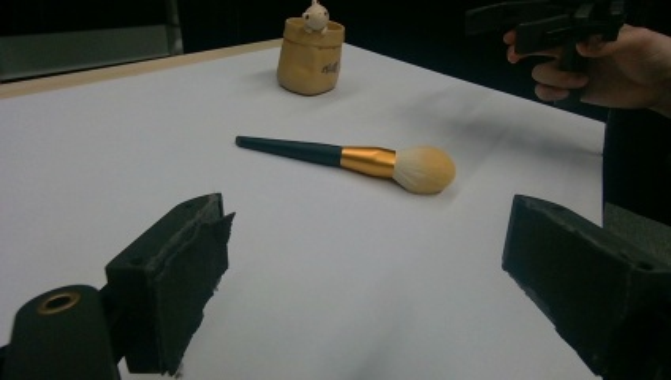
- Tell me the distance between the camera and the spot at pixel (377, 108).
- Approx. 42.9 cm.
- Depth check: which is nearer the camera, the spot at pixel (591, 345) or the spot at pixel (491, 257)?
- The spot at pixel (591, 345).
- How far is the spot at pixel (595, 197) from where the picture was taken?
- Approx. 34.0 cm.
- Compute the depth of the spot at pixel (551, 178) in camera coordinates.
- Approx. 35.7 cm.
- What is the depth value of the spot at pixel (314, 129)?
- Approx. 36.2 cm.
- Give me the depth of the spot at pixel (625, 290).
- Approx. 6.3 cm.
